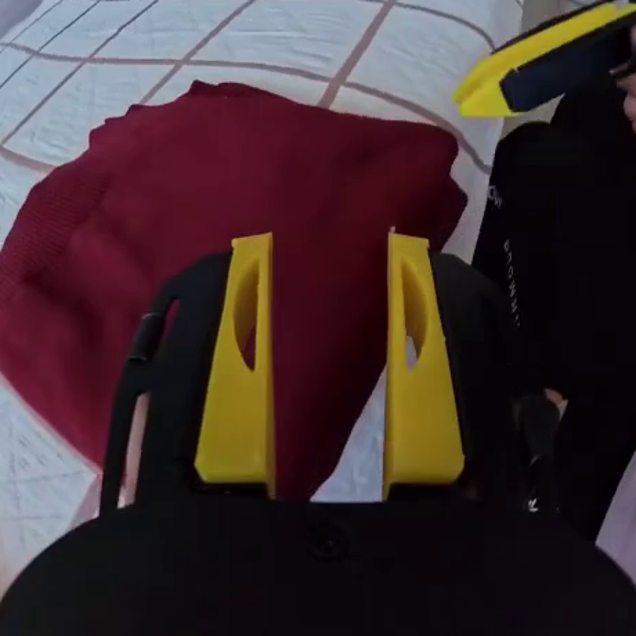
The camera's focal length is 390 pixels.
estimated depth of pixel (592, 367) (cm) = 30.9
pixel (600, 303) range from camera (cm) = 31.9
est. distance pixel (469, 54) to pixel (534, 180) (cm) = 17.2
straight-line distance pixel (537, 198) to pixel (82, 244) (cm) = 46.2
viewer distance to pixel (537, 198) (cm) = 38.9
